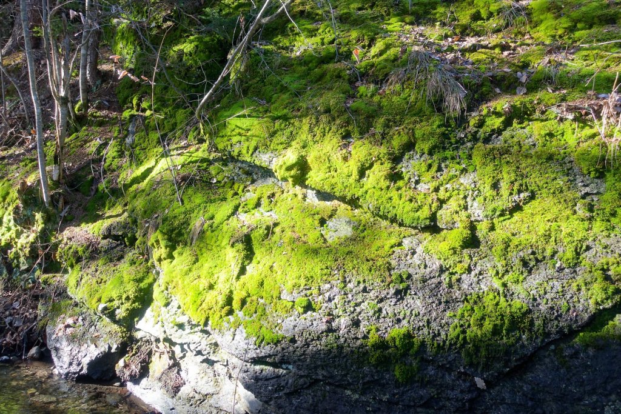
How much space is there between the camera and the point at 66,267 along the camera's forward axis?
16.6 ft

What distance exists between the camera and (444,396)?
2.97 meters

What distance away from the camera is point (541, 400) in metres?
2.82

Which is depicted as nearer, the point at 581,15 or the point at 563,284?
the point at 563,284

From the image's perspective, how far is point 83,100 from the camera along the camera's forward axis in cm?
623

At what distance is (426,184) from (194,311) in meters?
2.42

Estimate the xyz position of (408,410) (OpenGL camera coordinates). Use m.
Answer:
(0.74, -1.53, -3.06)

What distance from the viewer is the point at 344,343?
3.18 m

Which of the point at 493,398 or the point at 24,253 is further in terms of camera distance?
the point at 24,253

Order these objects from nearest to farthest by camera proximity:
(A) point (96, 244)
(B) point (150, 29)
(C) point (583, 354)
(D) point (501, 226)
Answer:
(C) point (583, 354), (D) point (501, 226), (A) point (96, 244), (B) point (150, 29)

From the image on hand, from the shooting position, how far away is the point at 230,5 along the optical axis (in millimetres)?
6184

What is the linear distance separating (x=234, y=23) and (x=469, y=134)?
12.2ft

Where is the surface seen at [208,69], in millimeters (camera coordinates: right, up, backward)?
(-1455, 1960, -5785)

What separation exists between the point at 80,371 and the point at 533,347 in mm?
4245

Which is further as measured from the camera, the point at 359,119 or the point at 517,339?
the point at 359,119

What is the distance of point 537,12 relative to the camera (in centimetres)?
479

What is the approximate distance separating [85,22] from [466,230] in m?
5.32

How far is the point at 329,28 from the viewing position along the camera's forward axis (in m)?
5.41

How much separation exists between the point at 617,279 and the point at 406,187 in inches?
67.4

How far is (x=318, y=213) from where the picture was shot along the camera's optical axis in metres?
4.01

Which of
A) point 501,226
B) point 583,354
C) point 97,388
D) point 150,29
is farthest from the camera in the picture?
point 150,29

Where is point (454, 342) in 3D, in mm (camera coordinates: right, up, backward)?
(1050, -990, -2963)

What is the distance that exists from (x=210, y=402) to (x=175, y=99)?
4.00 meters
